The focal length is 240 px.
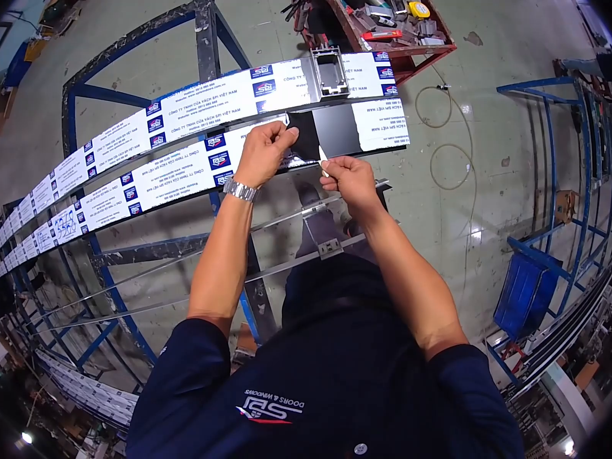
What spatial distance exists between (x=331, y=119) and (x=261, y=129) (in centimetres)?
14.6

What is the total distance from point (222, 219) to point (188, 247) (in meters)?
0.262

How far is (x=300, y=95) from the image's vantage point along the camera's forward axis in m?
0.386

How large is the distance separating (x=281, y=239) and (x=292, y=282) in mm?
811

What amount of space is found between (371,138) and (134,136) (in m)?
0.506

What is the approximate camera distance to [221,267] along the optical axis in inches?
13.43

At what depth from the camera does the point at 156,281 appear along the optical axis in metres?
1.485

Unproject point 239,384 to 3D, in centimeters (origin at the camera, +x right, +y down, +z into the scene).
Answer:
(-7.2, 17.3, 21.2)

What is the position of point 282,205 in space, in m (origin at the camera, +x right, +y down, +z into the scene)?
(-0.133, -0.136, 1.315)

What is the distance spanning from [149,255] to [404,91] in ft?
4.755

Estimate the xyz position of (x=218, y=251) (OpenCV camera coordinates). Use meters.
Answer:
(-0.133, 0.034, 0.341)

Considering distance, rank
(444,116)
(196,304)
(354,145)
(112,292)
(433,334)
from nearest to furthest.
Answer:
(433,334), (196,304), (354,145), (112,292), (444,116)

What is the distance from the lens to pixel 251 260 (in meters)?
0.582

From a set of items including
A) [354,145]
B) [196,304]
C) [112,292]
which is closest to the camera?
[196,304]

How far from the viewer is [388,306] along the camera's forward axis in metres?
0.378

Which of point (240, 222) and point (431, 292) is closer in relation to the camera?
point (431, 292)

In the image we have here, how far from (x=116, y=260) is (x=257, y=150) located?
1.930ft

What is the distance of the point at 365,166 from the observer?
392 mm

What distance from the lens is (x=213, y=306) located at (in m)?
0.337

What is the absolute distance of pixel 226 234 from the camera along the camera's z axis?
0.342m

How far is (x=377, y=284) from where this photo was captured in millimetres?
442

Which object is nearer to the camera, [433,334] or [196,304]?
[433,334]

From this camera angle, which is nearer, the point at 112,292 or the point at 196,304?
the point at 196,304
